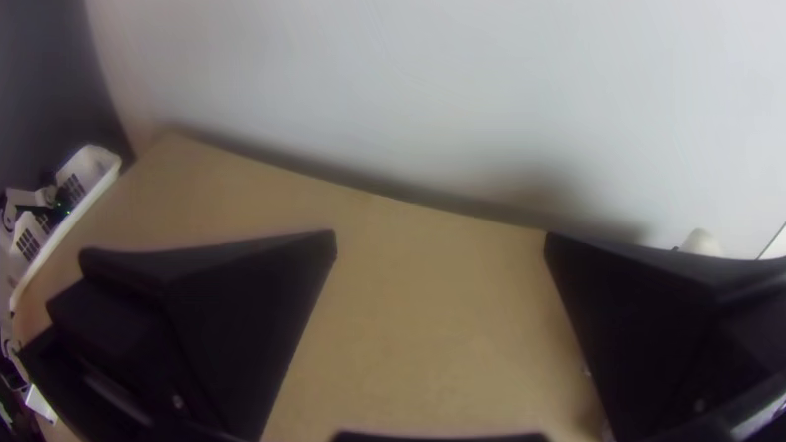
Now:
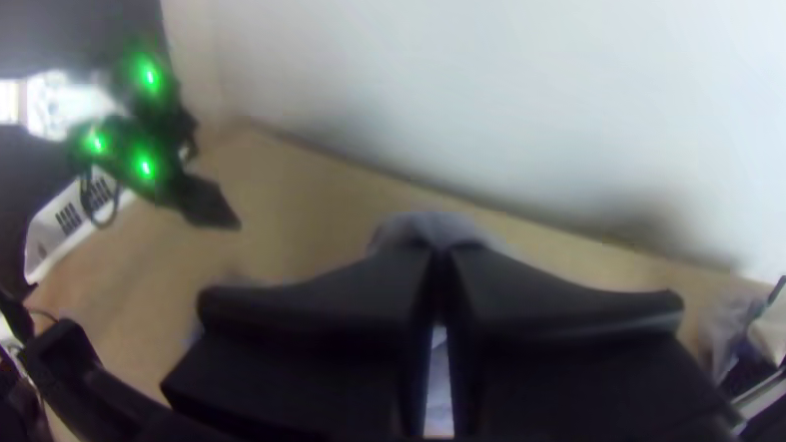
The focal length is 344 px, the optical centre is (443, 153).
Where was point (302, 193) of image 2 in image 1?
[217, 192]
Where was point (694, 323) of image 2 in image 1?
hidden
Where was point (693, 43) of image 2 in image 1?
[566, 25]
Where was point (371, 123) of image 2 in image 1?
[276, 118]
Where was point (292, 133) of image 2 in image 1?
[212, 132]
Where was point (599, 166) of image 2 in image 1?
[483, 145]
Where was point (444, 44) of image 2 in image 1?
[329, 43]
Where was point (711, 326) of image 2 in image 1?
hidden
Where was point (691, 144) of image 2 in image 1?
[573, 121]
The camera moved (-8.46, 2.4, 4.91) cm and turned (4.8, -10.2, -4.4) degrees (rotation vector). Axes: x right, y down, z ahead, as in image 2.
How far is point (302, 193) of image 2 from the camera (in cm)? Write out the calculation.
Same point in image 1: (217, 192)
Lens distortion: too large to triangulate
Depth by eye ≈ 54.0 cm
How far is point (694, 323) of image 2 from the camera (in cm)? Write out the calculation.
Same point in image 1: hidden, so can't triangulate
Depth by eye ≈ 30.8 cm
